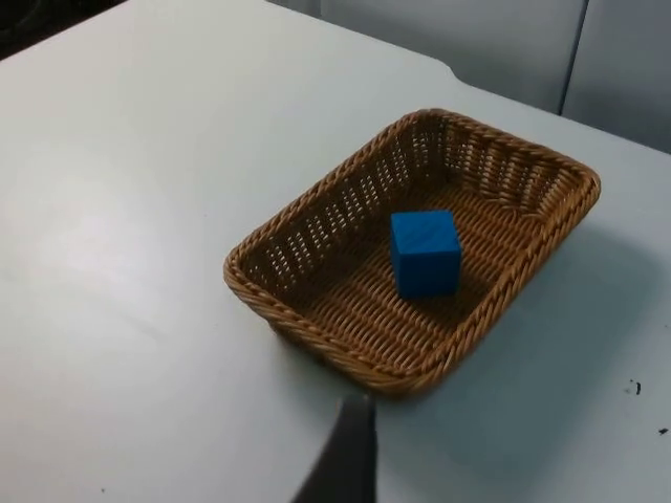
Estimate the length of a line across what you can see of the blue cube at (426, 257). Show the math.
True size ≈ 6.7 cm
Opposite edges: (423, 212), (429, 296)
Size in the image = √((429 − 423)² + (296 − 212)²) = 84 px
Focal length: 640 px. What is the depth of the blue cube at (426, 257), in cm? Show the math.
Depth = focal length × true size ÷ size in the image = 640 × 6.7 ÷ 84 = 51.0 cm
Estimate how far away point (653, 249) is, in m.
0.558
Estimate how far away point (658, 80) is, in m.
0.667
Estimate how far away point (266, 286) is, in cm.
50.8
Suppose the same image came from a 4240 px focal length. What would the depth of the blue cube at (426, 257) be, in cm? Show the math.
Depth = focal length × true size ÷ size in the image = 4240 × 6.7 ÷ 84 = 338.2 cm
